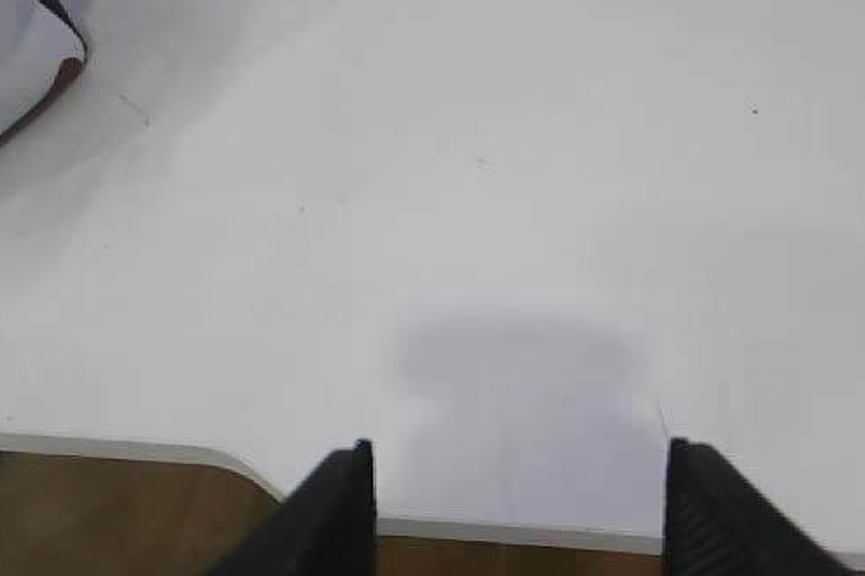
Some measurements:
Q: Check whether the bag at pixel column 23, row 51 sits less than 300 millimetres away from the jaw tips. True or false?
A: false
